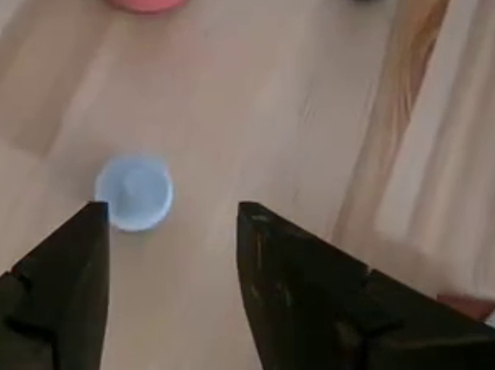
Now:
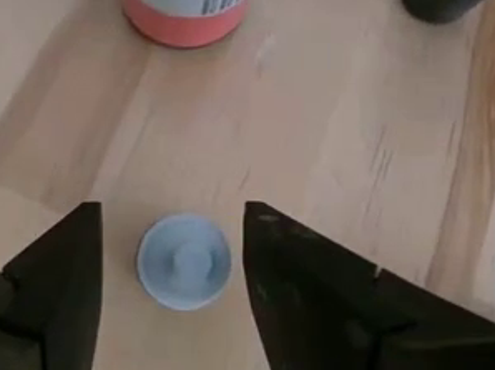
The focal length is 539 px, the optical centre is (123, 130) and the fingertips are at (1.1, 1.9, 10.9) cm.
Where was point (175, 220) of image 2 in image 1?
[131, 157]
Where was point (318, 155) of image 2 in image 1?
[256, 110]
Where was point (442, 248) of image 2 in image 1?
[353, 190]
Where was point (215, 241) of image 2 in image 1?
[162, 172]
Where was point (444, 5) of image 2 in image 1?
out of view
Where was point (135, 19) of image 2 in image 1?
out of view
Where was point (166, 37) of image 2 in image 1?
[128, 2]
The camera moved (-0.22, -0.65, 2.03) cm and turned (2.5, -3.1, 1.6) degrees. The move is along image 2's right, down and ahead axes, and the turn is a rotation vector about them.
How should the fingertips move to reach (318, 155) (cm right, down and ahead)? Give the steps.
Match in image 1: (256, 110)
Lens distortion: small
Corrected for the turn = (256, 110) rotated by (-2.5, 3.1, -1.6) degrees = (287, 129)
Shift in x = 287 - 318 = -31 px
Pixels from centre = 287 - 123 = 164 px
Depth = (focal length · move right - pixels from centre · move ahead) / shift = (539 · (-0.22) - 164 · 2.03) / (-31) = (-118.58 - 332.92) / (-31) = -451.5 / (-31) = 14.6 cm
Right of the camera = (x - centre x) · depth / focal length = (318 - 123) · 14.6 / 539 = 5.3 cm
Down from the camera = (y - centre y) · depth / focal length = (155 - 130) · 14.6 / 539 = 0.7 cm
Offset = (right, down, depth) - fingertips = (5.3, 0.7, 14.6) - (1.1, 1.9, 10.9) = (4.2, -1.2, 3.7) cm
Between the fingers? no
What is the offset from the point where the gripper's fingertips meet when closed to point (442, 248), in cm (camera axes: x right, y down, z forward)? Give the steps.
Match in image 1: (353, 190)
Lens distortion: small
Corrected for the turn = (353, 190) rotated by (-2.5, 3.1, -1.6) degrees = (392, 209)
Shift in x = 392 - 442 = -50 px
Pixels from centre = 392 - 123 = 269 px
Depth = (focal length · move right - pixels from centre · move ahead) / shift = (539 · (-0.22) - 269 · 2.03) / (-50) = (-118.58 - 546.07) / (-50) = -664.65 / (-50) = 13.3 cm
Right of the camera = (x - centre x) · depth / focal length = (442 - 123) · 13.3 / 539 = 7.9 cm
Down from the camera = (y - centre y) · depth / focal length = (248 - 130) · 13.3 / 539 = 2.9 cm
Offset = (right, down, depth) - fingertips = (7.9, 2.9, 13.3) - (1.1, 1.9, 10.9) = (6.8, 1.0, 2.4) cm
Between the fingers? no
